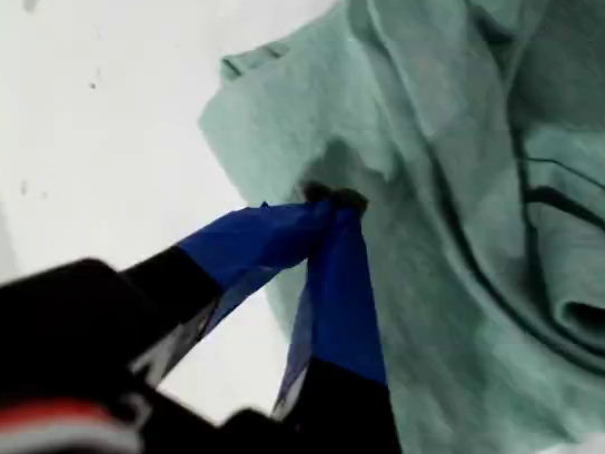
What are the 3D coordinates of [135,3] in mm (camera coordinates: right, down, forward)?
(-79, -106, 266)

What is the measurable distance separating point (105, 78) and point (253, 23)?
0.096m

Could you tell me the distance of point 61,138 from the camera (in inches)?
12.06

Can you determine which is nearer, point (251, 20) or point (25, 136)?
point (251, 20)

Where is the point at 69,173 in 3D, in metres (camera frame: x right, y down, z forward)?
(-0.128, -0.030, 0.306)

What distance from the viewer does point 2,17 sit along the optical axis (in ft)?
1.069

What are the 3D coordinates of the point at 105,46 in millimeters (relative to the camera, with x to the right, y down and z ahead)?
(-99, -91, 280)

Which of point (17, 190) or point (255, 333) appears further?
point (17, 190)

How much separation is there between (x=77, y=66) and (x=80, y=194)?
0.067 m

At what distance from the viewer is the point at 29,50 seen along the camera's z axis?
315 millimetres

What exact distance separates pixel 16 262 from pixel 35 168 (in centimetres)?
6.4

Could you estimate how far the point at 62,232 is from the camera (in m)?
0.314

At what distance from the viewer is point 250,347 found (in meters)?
0.247

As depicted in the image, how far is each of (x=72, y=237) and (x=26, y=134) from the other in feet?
0.227

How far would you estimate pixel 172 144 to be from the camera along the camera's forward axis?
26.2 cm

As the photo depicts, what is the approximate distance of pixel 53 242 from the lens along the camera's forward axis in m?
0.320

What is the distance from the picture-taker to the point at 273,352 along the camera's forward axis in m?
0.242

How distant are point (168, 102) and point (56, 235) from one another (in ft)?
0.381

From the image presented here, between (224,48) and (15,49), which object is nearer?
(224,48)

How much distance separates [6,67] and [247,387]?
0.236m

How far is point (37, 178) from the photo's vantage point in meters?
0.323
